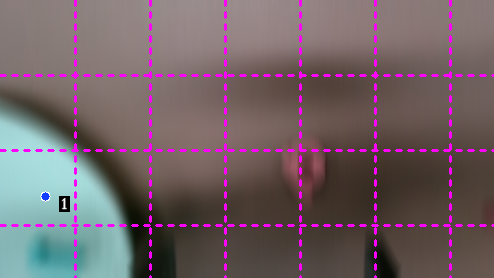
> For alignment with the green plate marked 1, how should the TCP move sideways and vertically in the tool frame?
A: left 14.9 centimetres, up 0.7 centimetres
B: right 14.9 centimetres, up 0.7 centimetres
A
